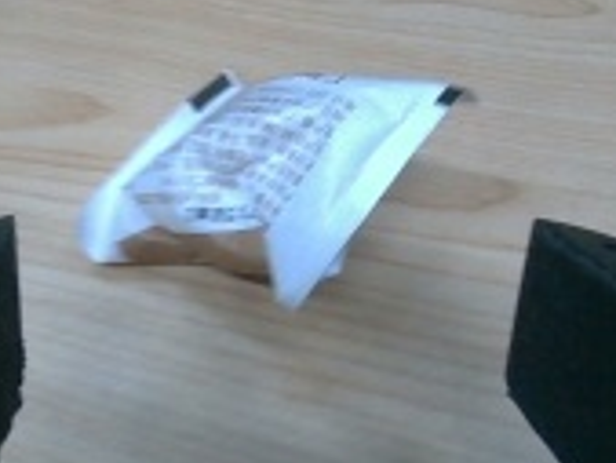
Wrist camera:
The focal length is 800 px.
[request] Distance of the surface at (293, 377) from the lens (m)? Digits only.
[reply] 0.131
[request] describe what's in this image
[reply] A slightly blurry white packet with printed text and black marks at its corners lies on a light wood-grain surface, with a dark gripper jaw at each side of the frame.
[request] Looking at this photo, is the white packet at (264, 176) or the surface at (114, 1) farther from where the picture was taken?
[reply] surface at (114, 1)
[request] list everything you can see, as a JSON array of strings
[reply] ["white printed packet", "wood-grain surface", "left black gripper jaw", "right black gripper jaw"]
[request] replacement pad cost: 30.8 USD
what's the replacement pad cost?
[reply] 30.8 USD
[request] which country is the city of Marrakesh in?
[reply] Morocco
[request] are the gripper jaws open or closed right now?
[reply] Open
